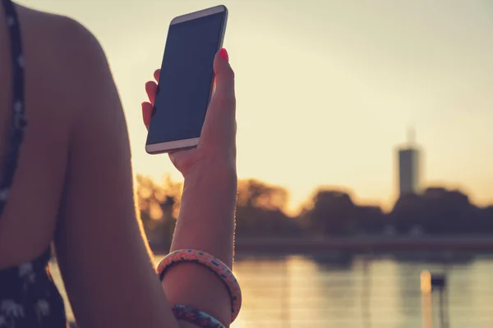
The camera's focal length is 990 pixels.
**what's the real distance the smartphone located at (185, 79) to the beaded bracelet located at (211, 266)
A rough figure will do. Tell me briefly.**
That's roughly 27 centimeters.

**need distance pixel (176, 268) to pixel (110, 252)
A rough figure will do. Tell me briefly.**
Best guess: 13 centimeters.

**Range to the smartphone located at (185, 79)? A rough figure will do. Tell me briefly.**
Somewhere near 104 centimeters.

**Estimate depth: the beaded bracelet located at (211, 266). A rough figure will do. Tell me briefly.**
I'd estimate 84 centimeters.

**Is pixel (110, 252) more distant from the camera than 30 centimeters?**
Yes

